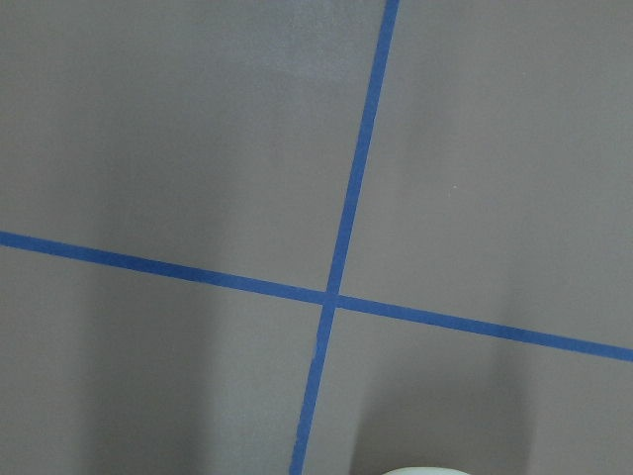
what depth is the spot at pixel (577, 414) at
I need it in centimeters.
37.1 cm
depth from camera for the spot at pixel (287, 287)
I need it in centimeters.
34.5 cm
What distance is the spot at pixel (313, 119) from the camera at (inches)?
13.5 in
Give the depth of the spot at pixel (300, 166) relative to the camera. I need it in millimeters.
343 mm
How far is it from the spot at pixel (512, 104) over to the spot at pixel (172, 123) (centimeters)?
25.9 cm
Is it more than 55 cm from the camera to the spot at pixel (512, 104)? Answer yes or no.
no
